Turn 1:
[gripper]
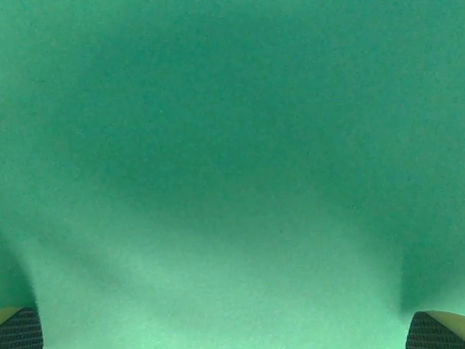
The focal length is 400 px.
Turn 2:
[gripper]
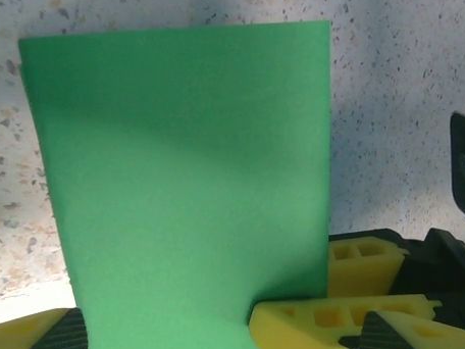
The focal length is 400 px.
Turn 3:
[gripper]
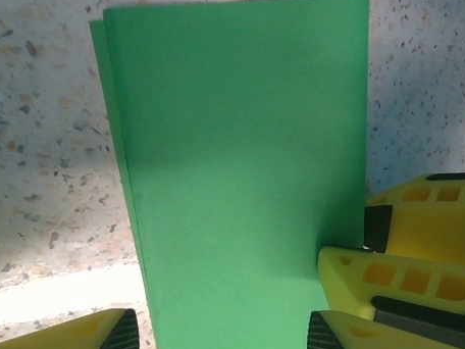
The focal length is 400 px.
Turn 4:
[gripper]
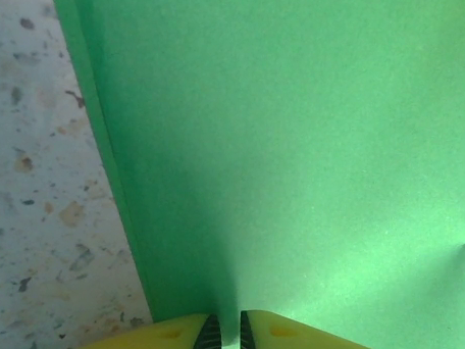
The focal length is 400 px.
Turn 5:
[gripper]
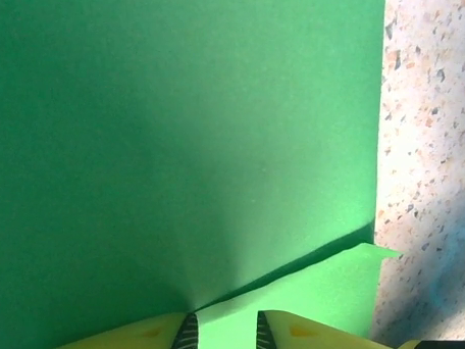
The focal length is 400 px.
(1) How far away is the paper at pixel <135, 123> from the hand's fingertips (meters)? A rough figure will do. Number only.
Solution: 0.05
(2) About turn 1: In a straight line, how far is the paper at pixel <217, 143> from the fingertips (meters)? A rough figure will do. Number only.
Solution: 0.04
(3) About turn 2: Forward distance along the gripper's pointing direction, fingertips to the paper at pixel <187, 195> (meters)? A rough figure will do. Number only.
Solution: 0.05
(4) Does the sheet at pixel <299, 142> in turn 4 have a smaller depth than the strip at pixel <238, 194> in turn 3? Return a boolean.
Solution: True
